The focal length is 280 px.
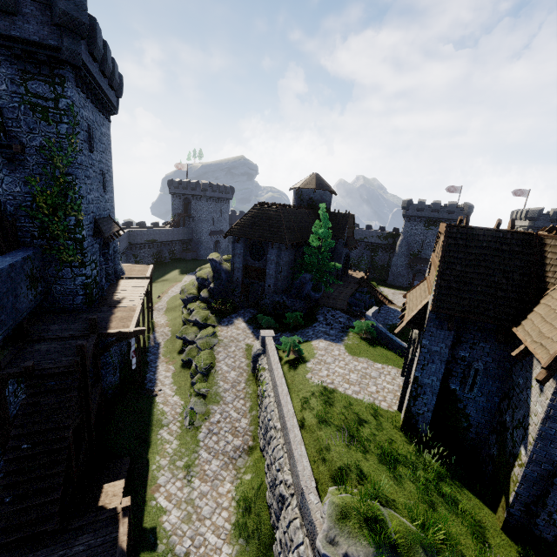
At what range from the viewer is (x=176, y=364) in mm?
22891

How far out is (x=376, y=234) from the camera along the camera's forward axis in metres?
60.6

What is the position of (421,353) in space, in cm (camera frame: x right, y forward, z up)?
(587, 1142, -309)

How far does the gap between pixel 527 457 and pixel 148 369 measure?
74.8 feet

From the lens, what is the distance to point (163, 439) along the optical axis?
53.0 ft

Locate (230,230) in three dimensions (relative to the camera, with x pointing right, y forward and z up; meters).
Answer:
(-4.97, 28.67, 4.97)

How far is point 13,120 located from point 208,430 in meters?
19.9

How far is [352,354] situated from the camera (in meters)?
18.8

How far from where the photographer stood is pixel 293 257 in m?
29.4

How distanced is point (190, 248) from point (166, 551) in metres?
60.1

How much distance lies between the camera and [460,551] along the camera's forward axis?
26.6 ft

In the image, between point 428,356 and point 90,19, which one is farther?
point 90,19

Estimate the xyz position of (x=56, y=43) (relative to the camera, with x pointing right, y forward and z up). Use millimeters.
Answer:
(-11166, 13984, 11777)

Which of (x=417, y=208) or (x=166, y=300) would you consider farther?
(x=417, y=208)

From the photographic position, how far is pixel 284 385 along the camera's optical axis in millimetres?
15016

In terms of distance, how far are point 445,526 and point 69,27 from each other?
26.2 meters

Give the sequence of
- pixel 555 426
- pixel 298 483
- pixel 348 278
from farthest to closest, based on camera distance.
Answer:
pixel 348 278, pixel 298 483, pixel 555 426

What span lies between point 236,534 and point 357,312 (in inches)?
796

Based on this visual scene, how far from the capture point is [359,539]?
7.46 m

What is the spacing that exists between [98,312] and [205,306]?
36.8 feet

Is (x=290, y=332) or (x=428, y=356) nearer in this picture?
(x=428, y=356)

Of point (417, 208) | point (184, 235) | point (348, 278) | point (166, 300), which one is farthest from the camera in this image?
point (184, 235)

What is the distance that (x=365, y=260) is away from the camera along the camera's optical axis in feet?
203
